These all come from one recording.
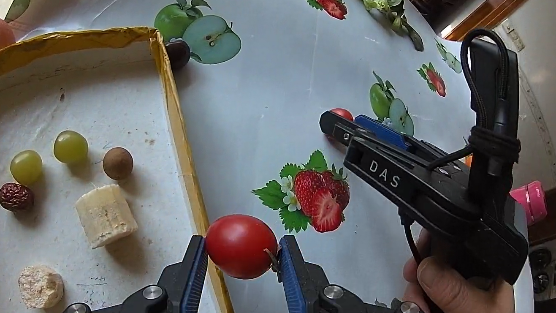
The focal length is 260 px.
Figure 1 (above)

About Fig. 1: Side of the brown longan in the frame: left.
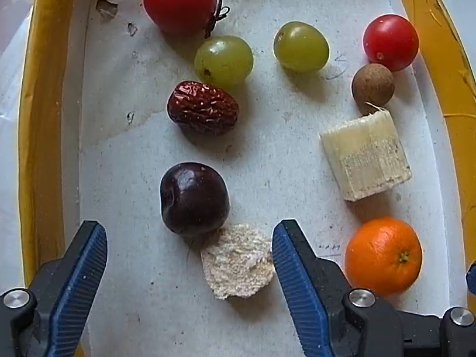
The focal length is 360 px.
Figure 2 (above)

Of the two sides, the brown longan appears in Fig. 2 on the right.
